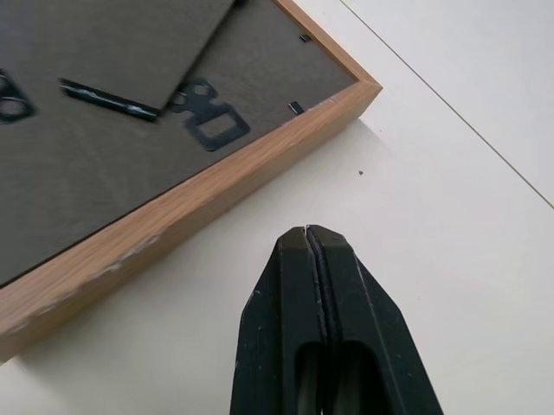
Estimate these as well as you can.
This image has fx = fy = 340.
**Range to the spot at pixel (50, 90)?
A. 30.3 inches B. 8.2 inches C. 15.7 inches D. 4.3 inches**
D

**Range to the spot at pixel (283, 253)?
A. 0.8 inches B. 2.9 inches C. 1.9 inches D. 1.2 inches**
B

**Range to the spot at pixel (320, 188)?
A. 6.0 inches B. 3.1 inches**
A

